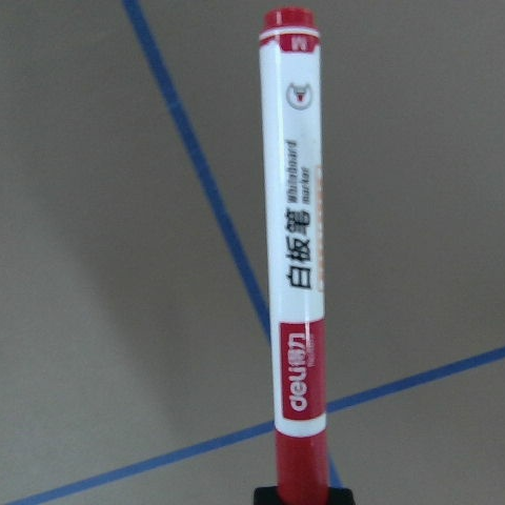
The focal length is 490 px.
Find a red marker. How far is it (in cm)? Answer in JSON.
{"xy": [289, 37], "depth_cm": 11.2}
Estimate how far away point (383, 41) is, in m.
0.318
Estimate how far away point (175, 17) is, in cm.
31.0
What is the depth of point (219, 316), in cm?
37.0
